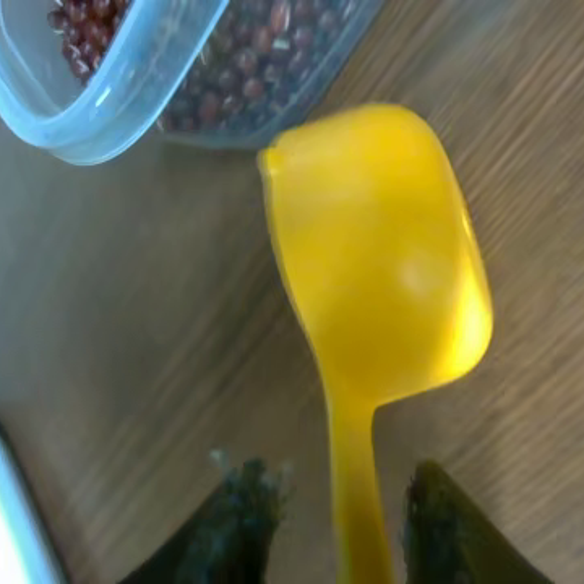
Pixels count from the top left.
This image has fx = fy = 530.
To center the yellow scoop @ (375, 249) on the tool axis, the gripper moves 6 mm to the right and 34 mm up.
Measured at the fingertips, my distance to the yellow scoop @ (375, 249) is 46 mm.
